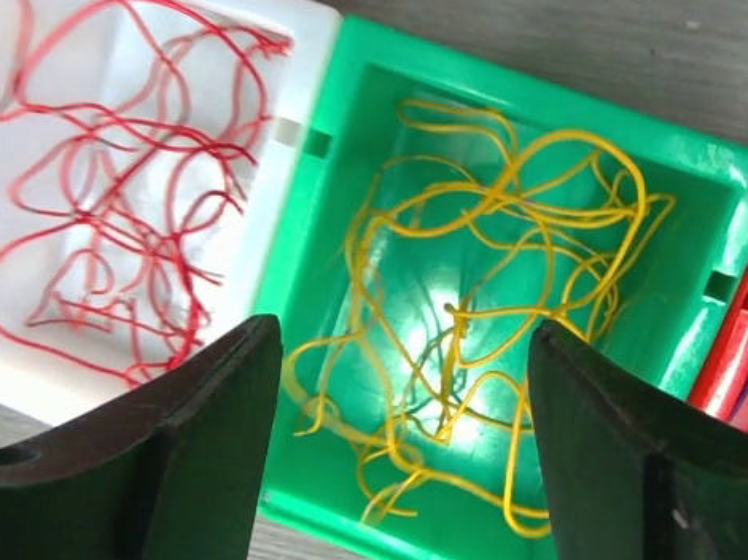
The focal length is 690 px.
Report fingertip-to-green plastic bin at column 457, row 546 range. In cm, please. Return JSON. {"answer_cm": 12.9}
